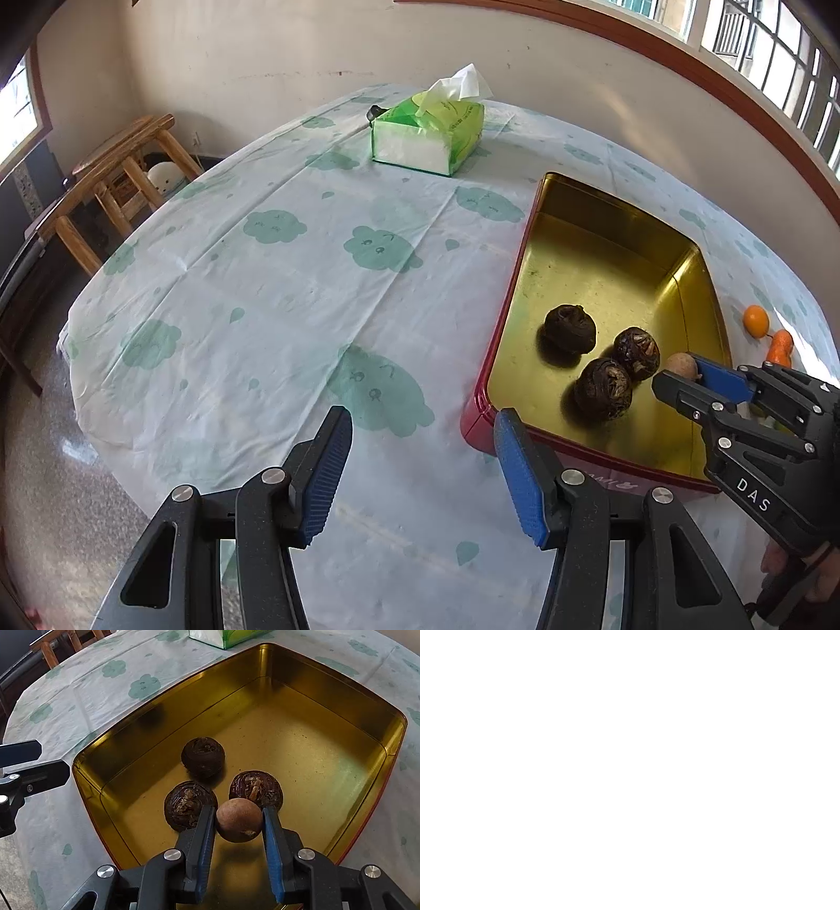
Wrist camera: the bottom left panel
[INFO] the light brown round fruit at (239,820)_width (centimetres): 2
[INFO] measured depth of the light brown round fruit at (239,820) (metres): 0.10
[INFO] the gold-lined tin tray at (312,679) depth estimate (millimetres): 217
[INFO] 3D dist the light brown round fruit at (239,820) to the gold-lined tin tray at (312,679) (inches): 7
